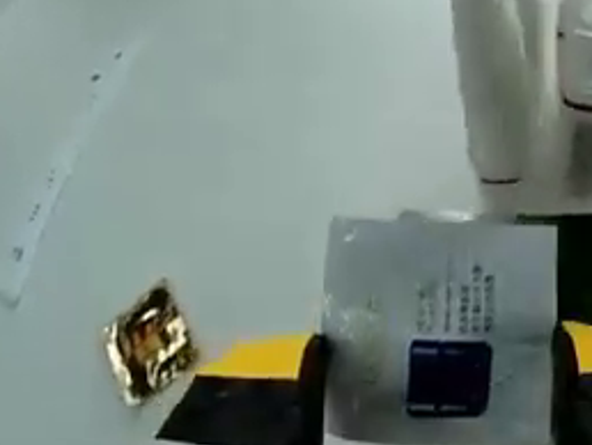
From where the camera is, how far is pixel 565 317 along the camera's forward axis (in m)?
0.200

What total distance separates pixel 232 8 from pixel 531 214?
0.336 m

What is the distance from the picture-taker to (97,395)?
297 millimetres

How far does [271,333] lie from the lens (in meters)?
0.267

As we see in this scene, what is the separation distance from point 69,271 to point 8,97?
0.348m

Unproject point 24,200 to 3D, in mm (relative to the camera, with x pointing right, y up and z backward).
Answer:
(-272, 4, -428)

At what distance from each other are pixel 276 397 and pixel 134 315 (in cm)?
24.8

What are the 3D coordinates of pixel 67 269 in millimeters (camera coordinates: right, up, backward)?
(-184, -46, -358)

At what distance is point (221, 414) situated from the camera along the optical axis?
8.3 centimetres

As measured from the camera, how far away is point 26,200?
425mm

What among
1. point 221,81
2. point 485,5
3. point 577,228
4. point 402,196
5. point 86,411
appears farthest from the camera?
point 221,81

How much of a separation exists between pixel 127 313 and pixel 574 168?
11.21 inches

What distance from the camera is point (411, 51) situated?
12.37 inches

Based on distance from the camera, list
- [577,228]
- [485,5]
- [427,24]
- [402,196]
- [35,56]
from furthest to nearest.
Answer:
[35,56], [427,24], [402,196], [577,228], [485,5]

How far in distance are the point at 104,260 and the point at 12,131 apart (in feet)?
0.923

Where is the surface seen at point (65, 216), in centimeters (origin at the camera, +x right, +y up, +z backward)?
(-20.1, -0.6, -38.8)

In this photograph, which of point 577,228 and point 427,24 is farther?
point 427,24

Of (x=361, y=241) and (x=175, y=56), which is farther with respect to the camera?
(x=175, y=56)

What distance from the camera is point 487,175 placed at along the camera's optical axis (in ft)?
0.698

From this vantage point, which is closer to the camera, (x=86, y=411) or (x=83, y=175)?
(x=86, y=411)

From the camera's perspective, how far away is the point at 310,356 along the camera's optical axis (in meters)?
0.109

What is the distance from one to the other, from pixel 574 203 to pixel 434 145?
90 mm

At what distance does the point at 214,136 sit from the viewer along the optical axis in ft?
1.161
